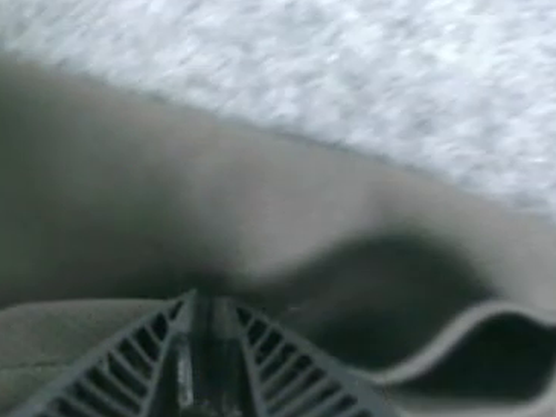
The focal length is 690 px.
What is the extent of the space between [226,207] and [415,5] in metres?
0.06

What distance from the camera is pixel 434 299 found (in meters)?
0.13

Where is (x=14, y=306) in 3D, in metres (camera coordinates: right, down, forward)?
(-0.049, 0.018, 0.131)

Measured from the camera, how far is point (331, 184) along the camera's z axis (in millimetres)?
131

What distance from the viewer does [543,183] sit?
0.465 ft

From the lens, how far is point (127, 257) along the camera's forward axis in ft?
0.43

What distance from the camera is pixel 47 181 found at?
5.20 inches

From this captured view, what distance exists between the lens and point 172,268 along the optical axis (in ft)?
0.43

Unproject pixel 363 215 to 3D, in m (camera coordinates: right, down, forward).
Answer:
(0.016, 0.001, 0.130)

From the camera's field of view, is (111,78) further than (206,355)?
Yes

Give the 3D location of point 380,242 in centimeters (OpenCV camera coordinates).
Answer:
(1.9, 0.6, 13.0)

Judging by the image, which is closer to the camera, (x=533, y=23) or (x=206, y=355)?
(x=206, y=355)

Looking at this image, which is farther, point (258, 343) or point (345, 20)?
point (345, 20)

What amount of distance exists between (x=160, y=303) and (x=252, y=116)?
43 mm

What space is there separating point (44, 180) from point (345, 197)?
0.188ft

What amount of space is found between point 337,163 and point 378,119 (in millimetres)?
18

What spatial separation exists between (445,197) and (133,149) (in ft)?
0.20

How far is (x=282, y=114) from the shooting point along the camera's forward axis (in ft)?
0.47

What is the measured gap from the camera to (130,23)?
14.9cm

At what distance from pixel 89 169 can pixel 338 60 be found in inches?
2.23

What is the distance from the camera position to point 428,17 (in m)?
0.15
